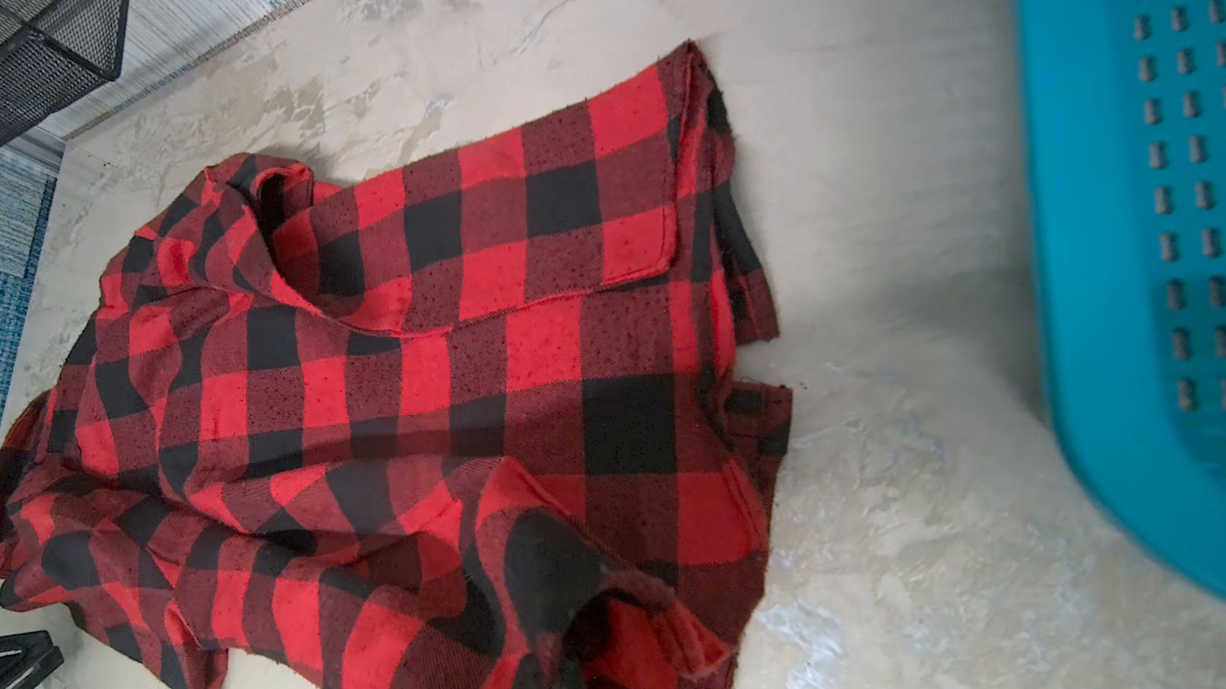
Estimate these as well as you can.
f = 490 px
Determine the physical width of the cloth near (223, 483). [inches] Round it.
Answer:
about 13 in
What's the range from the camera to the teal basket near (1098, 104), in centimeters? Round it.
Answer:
about 9 cm
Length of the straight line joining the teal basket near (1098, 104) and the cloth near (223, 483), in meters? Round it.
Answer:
about 0.37 m
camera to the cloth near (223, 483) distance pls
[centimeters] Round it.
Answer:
about 29 cm
